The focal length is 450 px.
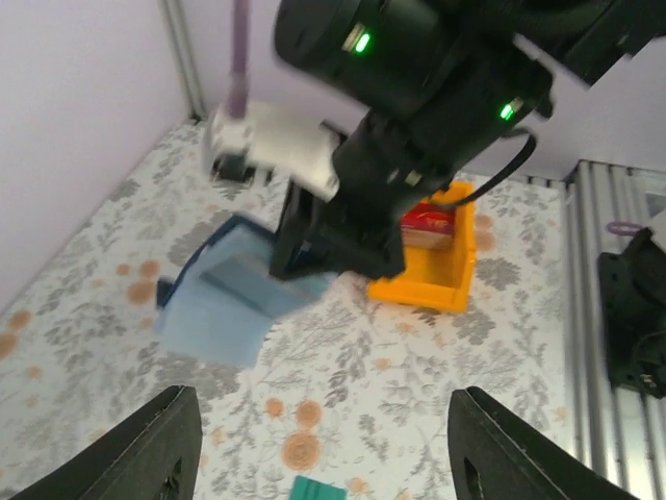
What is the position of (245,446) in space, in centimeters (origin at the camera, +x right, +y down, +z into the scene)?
(-9.4, 20.8, 47.5)

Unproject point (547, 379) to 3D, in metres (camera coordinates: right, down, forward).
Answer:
(0.247, 0.149, 0.524)

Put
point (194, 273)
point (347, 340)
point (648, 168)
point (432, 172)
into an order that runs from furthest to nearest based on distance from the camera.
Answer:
point (648, 168), point (347, 340), point (194, 273), point (432, 172)

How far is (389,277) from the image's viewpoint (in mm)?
267

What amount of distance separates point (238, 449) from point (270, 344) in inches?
5.01

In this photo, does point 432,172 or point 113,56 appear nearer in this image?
point 432,172

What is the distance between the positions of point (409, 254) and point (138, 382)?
1.275 ft

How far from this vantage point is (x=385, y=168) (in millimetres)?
238

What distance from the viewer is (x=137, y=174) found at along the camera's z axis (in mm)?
767

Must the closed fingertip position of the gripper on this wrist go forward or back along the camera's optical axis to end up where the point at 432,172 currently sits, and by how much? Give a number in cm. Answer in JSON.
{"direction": "forward", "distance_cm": 14.1}

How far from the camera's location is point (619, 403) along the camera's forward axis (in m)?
0.51

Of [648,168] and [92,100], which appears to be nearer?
[92,100]

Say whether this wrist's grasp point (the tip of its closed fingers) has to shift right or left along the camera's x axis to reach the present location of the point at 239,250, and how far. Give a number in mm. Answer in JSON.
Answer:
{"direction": "left", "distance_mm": 65}

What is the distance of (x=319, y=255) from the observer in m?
0.31

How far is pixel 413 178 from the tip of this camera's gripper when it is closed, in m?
0.17

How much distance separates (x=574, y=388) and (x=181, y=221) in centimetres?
57.7

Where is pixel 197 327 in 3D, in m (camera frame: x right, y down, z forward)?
(-0.108, 0.062, 0.355)

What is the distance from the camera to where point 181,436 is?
84 millimetres

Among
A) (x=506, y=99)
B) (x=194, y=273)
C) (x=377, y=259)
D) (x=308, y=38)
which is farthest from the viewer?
(x=194, y=273)

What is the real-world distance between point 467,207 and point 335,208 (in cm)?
39.3

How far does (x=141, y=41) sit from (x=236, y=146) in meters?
0.62

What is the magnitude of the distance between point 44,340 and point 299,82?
579mm

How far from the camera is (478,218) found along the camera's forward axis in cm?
69.4

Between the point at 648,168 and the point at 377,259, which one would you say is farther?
the point at 648,168

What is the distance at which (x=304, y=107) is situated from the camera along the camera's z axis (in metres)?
0.85

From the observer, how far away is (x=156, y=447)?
72mm

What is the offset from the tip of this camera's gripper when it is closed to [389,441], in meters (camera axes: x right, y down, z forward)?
(0.061, 0.168, 0.384)
